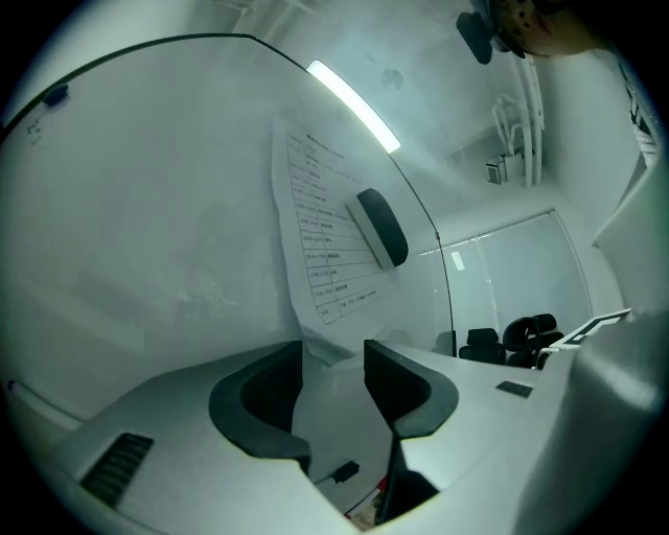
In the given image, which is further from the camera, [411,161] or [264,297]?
[411,161]

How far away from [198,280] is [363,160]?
0.355 metres

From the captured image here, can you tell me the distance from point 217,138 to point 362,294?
8.51 inches

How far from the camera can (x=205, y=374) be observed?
0.225 ft

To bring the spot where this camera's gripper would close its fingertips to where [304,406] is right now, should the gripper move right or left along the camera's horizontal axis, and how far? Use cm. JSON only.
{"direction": "left", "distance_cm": 3.0}

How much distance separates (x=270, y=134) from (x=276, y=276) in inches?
6.26

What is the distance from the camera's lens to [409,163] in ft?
7.104

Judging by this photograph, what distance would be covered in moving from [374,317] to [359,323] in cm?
3.4

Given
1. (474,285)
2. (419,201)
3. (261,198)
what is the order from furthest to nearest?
(474,285)
(419,201)
(261,198)

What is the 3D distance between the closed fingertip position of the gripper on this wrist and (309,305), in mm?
39

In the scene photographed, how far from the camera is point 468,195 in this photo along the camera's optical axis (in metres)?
1.788

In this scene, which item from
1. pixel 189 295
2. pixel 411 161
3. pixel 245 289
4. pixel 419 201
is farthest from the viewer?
pixel 411 161

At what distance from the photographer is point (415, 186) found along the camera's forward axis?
8.017ft

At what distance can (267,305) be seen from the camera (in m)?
0.106

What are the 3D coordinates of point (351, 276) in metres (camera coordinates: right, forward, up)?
(0.022, 0.177, -0.011)

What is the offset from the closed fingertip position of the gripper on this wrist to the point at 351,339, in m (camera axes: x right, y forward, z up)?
(0.012, 0.039, -0.019)

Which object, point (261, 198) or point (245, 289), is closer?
point (245, 289)

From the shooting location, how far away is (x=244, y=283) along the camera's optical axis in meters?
0.098

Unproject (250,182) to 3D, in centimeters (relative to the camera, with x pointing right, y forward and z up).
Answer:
(-6.9, 11.5, 7.1)

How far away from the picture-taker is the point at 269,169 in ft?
0.427

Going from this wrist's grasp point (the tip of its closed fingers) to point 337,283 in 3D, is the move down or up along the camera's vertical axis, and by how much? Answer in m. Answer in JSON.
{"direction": "up", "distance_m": 0.036}

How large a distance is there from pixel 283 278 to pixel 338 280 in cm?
6.0

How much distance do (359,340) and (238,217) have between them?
0.158 meters

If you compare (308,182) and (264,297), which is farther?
(308,182)

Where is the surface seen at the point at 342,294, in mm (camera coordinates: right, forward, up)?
(10, 160, -28)

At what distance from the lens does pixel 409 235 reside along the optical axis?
1.245 ft

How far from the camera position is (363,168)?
28.4cm
